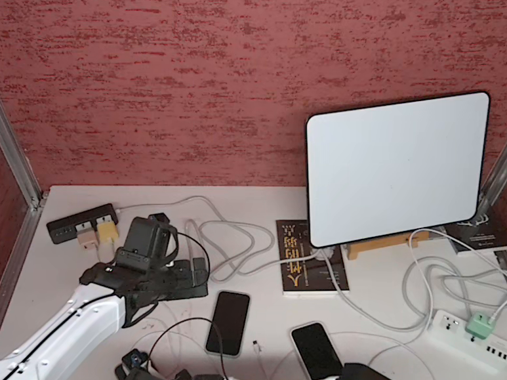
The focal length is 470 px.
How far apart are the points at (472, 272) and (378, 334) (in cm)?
29.0
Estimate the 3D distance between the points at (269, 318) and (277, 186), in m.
0.40
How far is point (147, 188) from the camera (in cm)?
124.8
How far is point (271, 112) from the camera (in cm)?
107.7
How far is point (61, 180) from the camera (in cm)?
124.0
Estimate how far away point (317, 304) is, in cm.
102.8
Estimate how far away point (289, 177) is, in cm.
123.5
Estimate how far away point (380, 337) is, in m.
0.99
